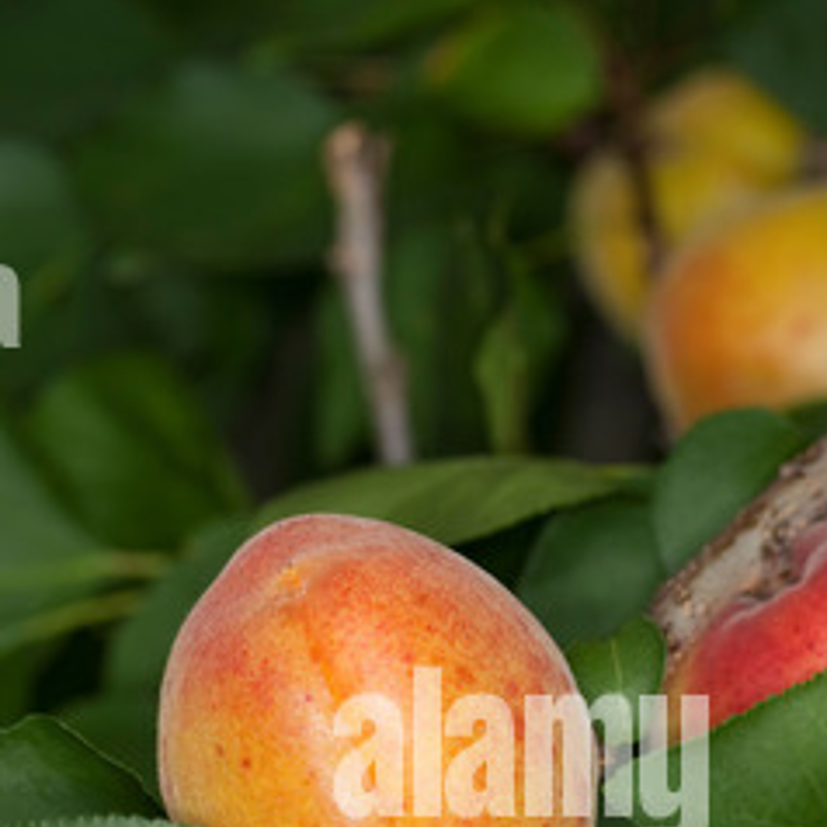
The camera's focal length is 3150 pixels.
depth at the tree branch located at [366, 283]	20.9 inches
